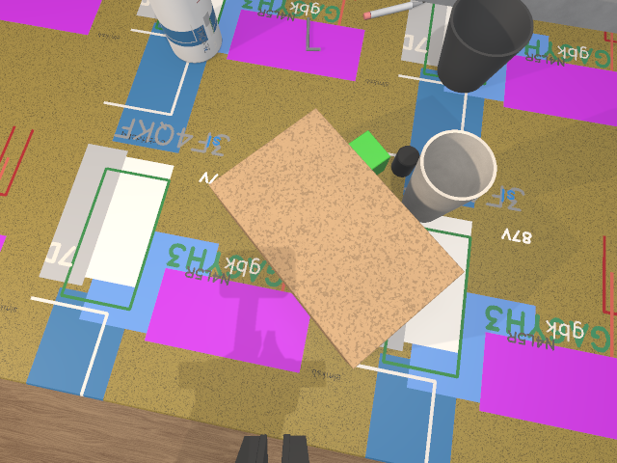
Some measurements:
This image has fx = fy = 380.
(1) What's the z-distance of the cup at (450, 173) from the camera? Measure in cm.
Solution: 40.3
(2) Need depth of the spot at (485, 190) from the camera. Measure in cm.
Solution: 33.2
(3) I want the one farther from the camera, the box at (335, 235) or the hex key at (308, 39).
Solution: hex key
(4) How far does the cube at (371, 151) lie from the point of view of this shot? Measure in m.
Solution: 0.417
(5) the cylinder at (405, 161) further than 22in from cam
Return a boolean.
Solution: False
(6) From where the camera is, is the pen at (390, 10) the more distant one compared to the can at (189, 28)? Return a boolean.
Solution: True
